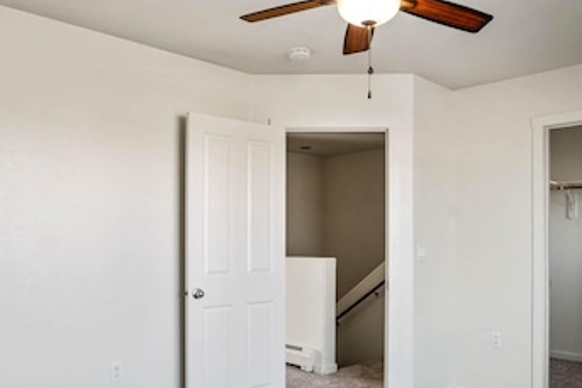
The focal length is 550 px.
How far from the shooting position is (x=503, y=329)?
3983mm

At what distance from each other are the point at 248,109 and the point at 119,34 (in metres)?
1.03

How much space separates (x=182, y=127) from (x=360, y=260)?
3683mm

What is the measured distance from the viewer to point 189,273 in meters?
3.37

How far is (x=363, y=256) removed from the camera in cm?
667

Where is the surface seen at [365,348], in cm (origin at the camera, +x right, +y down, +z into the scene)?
(80, 165, 574)

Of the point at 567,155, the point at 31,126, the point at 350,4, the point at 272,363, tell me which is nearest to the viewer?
the point at 350,4

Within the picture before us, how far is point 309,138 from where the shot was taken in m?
5.94

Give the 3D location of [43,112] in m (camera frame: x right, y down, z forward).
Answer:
(-1.29, -0.41, 3.00)

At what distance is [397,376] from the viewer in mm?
3771

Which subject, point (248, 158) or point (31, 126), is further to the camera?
point (248, 158)

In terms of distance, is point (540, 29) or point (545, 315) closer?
point (540, 29)

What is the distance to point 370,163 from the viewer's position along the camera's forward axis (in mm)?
6633

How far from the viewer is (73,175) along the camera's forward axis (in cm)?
308

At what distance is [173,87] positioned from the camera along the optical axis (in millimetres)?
3583

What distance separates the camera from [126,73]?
3.35 meters

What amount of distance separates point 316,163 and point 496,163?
10.5 ft

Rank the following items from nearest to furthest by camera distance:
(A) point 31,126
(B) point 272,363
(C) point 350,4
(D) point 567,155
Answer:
(C) point 350,4 → (A) point 31,126 → (B) point 272,363 → (D) point 567,155

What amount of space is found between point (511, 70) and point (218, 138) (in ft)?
6.76

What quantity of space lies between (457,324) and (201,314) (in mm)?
2059

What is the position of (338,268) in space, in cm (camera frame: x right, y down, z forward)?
(61, 95, 690)

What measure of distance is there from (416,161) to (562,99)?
1057 mm

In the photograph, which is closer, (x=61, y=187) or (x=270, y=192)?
(x=61, y=187)
